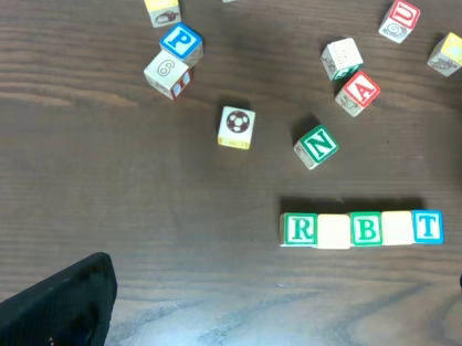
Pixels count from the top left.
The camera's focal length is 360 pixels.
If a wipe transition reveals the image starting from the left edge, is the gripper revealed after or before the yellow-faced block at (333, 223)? Before
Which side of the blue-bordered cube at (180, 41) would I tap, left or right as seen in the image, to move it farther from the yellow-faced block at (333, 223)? Right
